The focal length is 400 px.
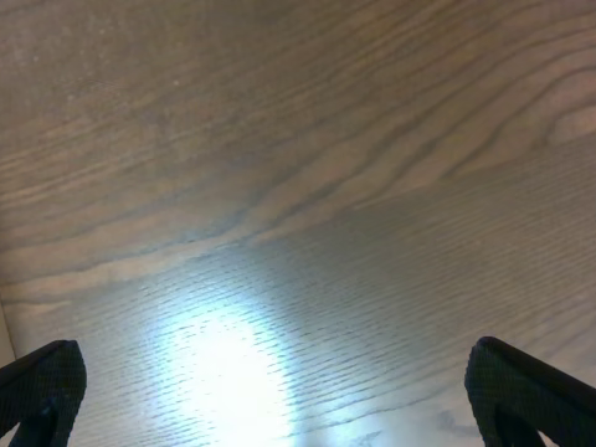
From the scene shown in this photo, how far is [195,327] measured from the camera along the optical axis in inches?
11.74

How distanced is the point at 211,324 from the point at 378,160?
17.0cm

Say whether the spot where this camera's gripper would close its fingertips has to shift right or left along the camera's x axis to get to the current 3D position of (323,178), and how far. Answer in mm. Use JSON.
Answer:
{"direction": "right", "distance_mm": 23}

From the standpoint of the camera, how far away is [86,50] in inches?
10.06

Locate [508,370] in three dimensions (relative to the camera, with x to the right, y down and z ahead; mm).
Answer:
(41, 29, 82)

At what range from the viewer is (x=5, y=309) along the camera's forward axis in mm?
284

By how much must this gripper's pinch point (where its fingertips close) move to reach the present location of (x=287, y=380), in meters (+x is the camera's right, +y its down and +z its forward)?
(-0.002, 0.087, 0.218)

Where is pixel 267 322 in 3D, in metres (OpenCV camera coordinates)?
(-0.023, 0.074, 0.302)

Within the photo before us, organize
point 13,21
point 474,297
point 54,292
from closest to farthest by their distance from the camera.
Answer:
point 13,21 → point 54,292 → point 474,297

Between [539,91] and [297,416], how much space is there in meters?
0.297

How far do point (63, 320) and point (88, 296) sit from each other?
0.028 meters

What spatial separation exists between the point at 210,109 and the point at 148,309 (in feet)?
0.499

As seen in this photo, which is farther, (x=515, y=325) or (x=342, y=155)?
(x=515, y=325)

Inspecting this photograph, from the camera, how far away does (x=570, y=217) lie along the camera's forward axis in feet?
0.999

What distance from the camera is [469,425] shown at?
1.090ft

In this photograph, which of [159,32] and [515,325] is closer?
[159,32]

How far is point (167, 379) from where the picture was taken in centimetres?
30.4

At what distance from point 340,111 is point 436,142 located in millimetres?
70

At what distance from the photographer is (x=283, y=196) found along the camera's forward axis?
285 mm

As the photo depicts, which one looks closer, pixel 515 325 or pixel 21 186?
pixel 21 186

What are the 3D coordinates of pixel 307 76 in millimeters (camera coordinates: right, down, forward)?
(6, -99, 270)

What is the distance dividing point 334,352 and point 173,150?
0.626 feet

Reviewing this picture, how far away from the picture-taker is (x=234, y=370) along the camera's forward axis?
307mm

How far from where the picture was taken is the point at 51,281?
283 millimetres

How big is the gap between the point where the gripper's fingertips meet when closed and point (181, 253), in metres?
0.208

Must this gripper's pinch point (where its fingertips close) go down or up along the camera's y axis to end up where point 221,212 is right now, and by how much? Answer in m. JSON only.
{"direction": "up", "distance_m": 0.042}

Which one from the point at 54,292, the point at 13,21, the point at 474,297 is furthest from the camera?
the point at 474,297
